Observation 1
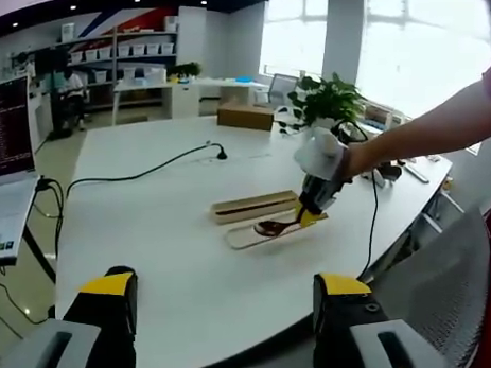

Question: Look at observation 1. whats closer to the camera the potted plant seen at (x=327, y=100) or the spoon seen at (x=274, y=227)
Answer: spoon

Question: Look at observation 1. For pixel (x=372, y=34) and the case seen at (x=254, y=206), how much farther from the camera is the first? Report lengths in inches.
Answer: 60.8

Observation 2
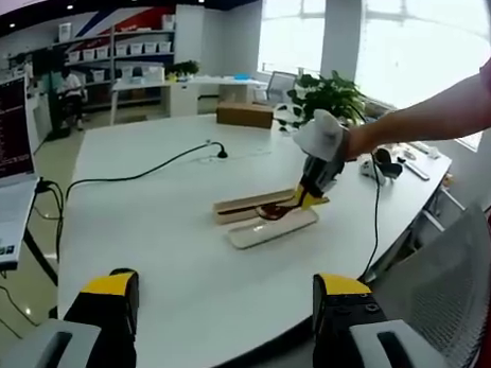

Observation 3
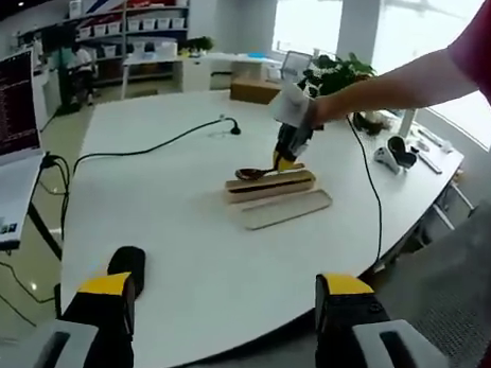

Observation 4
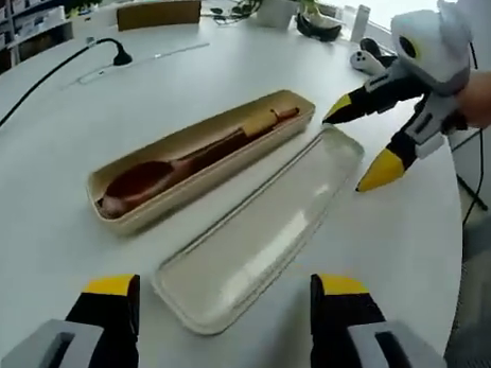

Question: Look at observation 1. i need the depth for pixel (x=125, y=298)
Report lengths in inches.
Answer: 3.0

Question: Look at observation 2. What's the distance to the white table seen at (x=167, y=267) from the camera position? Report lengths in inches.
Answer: 15.0

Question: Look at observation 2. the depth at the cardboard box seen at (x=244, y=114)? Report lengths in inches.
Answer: 45.6

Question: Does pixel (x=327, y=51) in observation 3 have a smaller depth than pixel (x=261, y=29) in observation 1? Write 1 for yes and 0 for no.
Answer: 1

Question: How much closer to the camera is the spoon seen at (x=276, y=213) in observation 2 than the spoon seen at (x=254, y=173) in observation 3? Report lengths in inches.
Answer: 3.9

